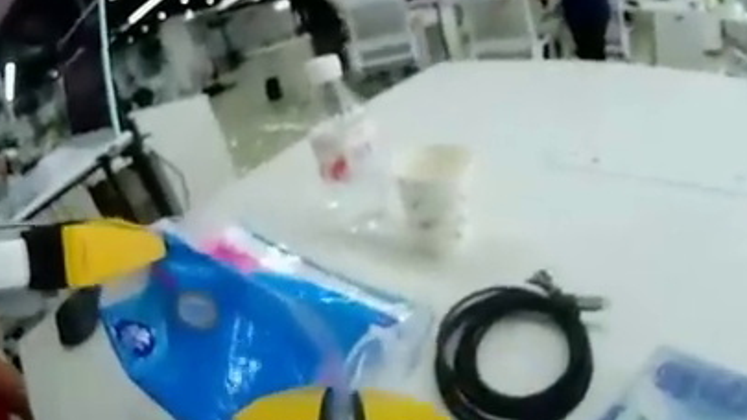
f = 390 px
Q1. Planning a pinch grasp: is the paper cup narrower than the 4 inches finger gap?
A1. yes

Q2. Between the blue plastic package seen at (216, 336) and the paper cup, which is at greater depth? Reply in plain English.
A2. It would be the paper cup.

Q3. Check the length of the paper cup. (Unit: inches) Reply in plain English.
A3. 3.7 inches.

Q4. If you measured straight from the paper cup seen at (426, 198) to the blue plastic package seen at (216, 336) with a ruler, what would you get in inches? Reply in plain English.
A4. Just about 7.8 inches.

